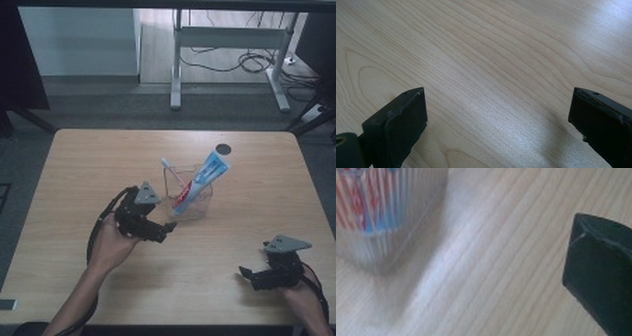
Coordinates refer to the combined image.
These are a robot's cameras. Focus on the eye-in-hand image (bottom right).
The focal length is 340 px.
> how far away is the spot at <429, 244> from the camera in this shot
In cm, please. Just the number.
22.4
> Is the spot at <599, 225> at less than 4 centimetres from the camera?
no
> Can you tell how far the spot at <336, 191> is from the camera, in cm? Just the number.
13.1
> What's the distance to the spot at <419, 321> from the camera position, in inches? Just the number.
7.8
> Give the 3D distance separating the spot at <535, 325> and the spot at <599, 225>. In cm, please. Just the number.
12.4
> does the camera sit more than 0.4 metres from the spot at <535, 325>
no
